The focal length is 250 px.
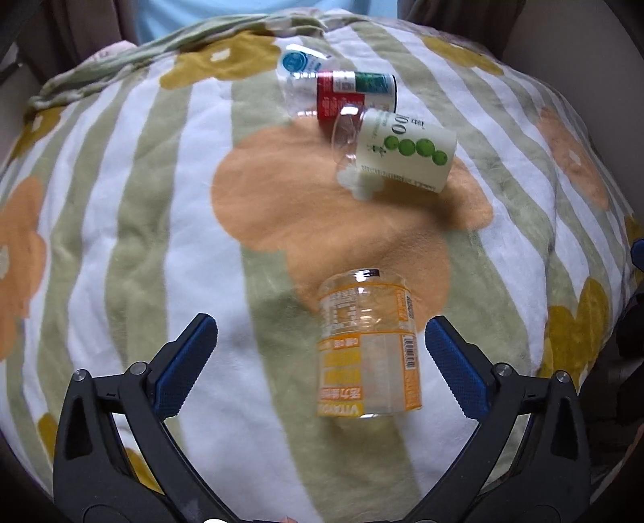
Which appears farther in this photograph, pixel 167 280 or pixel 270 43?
pixel 270 43

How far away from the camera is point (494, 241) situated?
0.198 m

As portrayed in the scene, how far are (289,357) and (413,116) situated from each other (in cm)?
31.9

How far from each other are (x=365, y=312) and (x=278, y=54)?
0.454 metres

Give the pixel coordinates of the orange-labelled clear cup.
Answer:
(368, 346)

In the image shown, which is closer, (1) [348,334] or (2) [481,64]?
(1) [348,334]

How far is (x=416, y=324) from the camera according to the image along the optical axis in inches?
6.69

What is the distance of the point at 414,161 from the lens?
18.5 centimetres

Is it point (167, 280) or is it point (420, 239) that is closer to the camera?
point (167, 280)

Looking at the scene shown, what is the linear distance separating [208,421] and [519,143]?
527mm

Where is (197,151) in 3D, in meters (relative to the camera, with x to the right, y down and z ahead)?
(-0.140, -0.108, 0.238)

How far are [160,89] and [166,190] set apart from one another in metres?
0.260

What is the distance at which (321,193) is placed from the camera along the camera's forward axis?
0.715 feet

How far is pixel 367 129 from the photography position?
18.8cm

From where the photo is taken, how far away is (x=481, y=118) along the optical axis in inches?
12.18

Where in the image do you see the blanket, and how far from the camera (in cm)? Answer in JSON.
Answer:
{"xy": [121, 201], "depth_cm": 20.4}

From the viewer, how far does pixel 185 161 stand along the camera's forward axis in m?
0.231

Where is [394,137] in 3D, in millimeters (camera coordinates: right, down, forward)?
(59, -90, 183)

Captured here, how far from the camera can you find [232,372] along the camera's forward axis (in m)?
0.140
